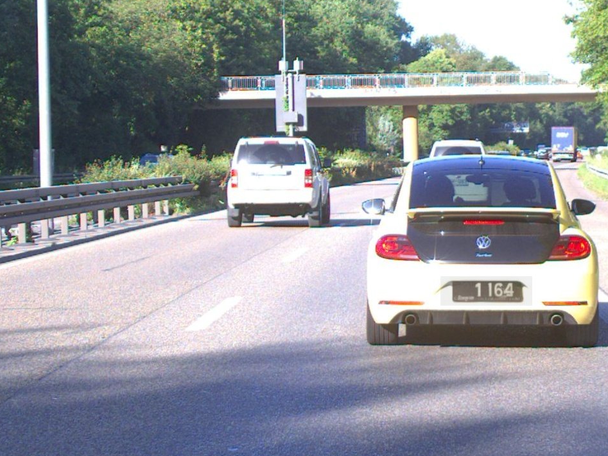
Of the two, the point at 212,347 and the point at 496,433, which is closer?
the point at 496,433

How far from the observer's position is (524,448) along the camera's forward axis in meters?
11.5

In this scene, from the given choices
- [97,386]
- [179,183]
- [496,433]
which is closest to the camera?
[496,433]

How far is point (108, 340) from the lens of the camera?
717 inches

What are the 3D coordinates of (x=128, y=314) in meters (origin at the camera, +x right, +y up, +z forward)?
(-1.63, -0.79, 20.49)

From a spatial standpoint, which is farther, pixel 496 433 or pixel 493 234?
pixel 493 234

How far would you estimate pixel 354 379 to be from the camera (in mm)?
15080

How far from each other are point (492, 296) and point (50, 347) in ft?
12.8

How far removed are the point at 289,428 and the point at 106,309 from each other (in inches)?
362

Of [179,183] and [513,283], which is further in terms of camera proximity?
[179,183]

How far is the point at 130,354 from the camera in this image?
1684cm

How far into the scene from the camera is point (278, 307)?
21613 mm

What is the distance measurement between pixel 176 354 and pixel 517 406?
159 inches

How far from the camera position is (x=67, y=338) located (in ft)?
59.0

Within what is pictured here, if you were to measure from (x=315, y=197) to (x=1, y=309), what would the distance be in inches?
807

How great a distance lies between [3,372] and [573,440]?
4.95 meters

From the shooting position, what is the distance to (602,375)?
50.4 ft

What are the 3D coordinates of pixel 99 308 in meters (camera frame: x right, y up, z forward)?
(-1.98, -0.77, 21.40)

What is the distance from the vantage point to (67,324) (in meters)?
19.7

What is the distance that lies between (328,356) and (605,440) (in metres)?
5.20

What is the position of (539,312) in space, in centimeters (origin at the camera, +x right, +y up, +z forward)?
(163, -58, 1516)

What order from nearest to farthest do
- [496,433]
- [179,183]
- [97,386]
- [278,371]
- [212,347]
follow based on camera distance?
[496,433], [97,386], [278,371], [212,347], [179,183]

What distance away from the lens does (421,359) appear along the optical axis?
16256 mm
